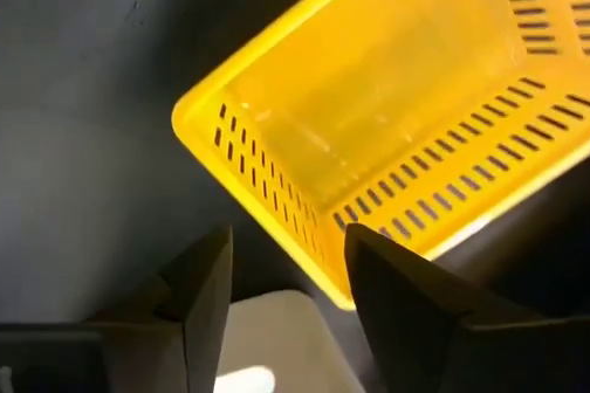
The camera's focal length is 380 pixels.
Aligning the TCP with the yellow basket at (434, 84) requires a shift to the right.
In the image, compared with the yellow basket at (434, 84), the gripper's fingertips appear lower.
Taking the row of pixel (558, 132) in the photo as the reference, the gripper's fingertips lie below it.
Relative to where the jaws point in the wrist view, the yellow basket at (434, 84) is 3.6cm up.
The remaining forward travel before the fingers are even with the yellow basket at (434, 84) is 9.6cm.
